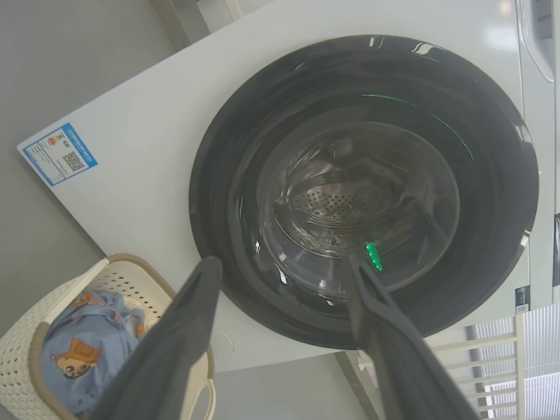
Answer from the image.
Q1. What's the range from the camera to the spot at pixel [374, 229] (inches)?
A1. 20.7

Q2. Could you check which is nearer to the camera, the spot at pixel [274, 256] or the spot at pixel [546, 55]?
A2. spot at pixel [546, 55]

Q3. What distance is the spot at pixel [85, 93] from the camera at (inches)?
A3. 26.3

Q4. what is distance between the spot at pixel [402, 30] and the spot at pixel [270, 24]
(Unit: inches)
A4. 5.7

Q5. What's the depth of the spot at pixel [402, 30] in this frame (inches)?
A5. 13.1

